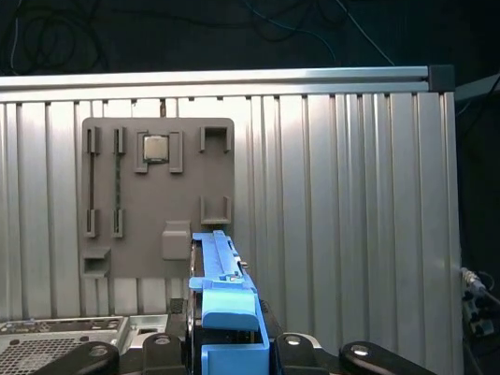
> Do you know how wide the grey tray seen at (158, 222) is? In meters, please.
0.200 meters
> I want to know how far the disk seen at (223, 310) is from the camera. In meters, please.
0.108 meters
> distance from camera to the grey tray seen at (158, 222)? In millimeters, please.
502 millimeters
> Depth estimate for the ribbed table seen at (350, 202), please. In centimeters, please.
52.0 centimeters
